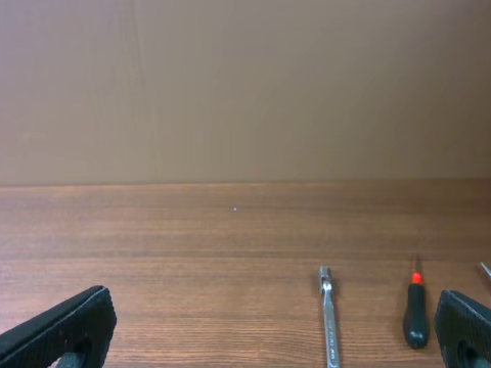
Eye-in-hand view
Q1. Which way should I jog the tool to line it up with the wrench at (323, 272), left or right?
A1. right

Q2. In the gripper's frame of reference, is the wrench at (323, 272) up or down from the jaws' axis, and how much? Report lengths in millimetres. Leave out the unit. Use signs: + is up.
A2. -176

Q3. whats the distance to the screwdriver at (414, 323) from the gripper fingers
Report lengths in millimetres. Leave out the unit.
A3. 263

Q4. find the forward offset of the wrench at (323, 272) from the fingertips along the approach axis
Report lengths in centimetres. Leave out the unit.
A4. 22.7

